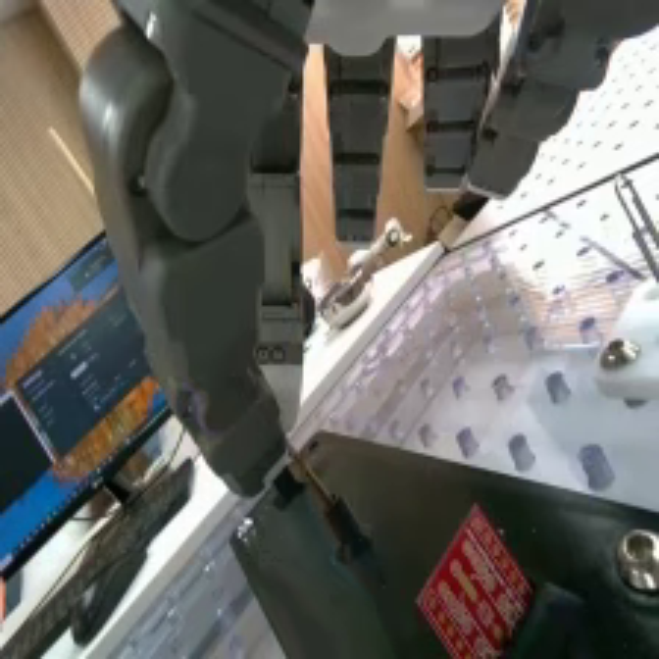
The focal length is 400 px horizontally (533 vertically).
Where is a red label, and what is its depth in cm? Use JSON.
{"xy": [475, 589], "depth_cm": 7.8}
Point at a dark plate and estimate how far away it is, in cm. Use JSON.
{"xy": [404, 507], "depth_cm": 13.4}
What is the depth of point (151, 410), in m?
0.83
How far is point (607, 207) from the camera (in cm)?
20.6
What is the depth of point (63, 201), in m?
2.36
